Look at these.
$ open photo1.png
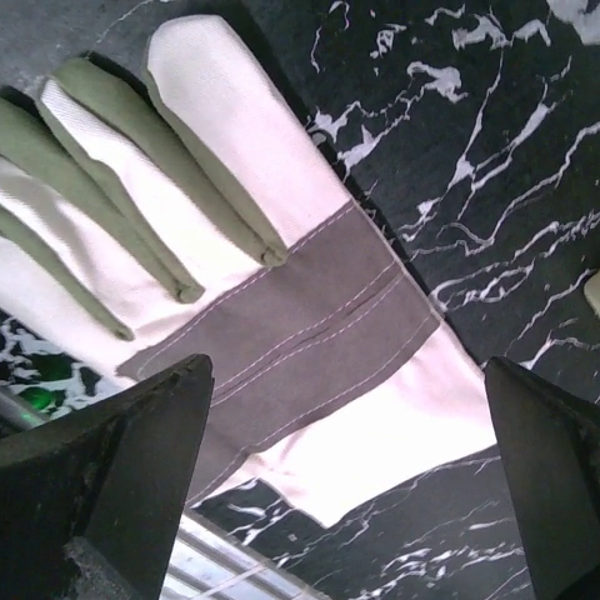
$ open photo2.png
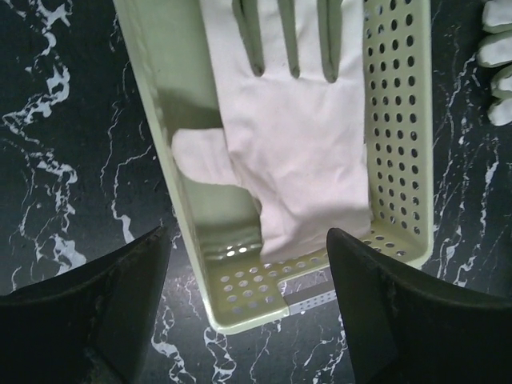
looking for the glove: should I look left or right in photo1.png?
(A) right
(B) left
(B) left

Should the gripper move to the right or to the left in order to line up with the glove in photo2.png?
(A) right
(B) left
(A) right

